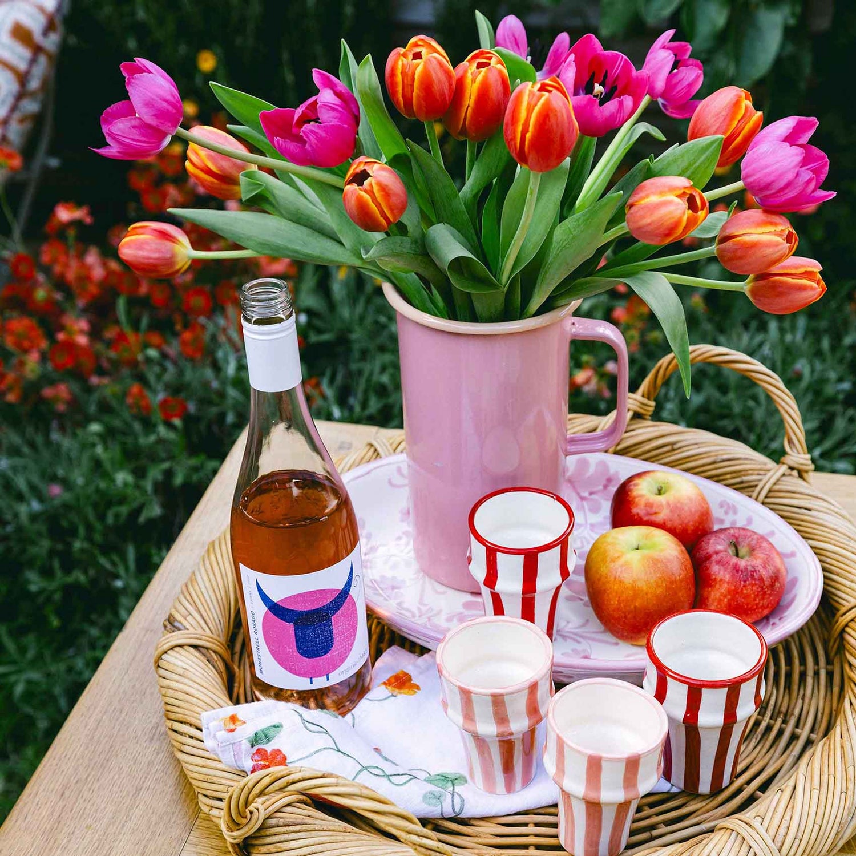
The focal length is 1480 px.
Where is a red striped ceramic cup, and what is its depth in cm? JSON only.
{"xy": [705, 693], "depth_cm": 85.2}
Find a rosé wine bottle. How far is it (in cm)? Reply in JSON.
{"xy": [295, 529], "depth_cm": 95.9}
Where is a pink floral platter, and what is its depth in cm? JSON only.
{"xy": [573, 616], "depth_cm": 103.3}
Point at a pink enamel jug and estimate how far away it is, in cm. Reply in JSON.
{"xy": [486, 417], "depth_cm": 96.2}
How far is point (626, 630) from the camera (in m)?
0.98
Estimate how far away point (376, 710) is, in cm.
97.0
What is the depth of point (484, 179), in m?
0.91
